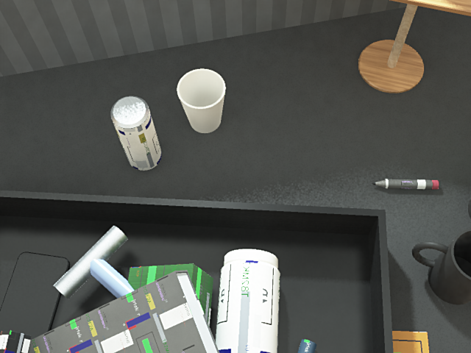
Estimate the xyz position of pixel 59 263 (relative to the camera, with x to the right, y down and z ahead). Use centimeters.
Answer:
(-25.1, 12.4, 81.1)

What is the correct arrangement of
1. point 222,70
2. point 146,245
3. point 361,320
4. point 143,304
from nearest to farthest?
point 143,304 → point 361,320 → point 146,245 → point 222,70

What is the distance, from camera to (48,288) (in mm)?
795

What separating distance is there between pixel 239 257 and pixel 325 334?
6.31 inches

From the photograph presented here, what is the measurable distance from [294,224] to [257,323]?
0.555 feet

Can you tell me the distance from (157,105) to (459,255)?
0.522 metres

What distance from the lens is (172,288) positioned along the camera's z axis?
0.634 meters

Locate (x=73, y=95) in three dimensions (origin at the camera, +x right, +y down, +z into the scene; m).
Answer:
(-0.273, -0.137, 0.956)

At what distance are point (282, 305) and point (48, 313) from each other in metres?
0.322

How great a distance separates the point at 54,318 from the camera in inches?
30.76

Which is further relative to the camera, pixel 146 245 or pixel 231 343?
pixel 146 245

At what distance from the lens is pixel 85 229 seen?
0.842m

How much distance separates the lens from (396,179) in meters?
0.858

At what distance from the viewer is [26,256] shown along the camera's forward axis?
817mm

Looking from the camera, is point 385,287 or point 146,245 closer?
point 385,287

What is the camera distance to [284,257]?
2.677 ft

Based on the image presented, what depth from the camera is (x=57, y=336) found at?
67.3cm
